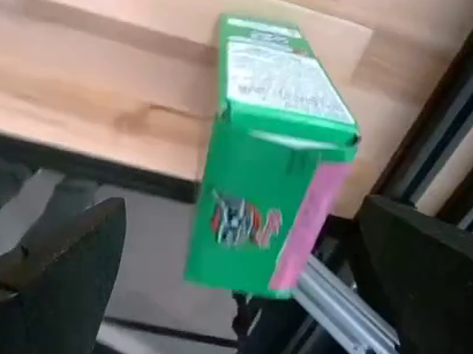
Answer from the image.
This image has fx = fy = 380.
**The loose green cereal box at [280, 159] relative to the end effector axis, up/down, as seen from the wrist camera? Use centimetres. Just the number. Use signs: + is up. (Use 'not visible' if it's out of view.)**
1.5

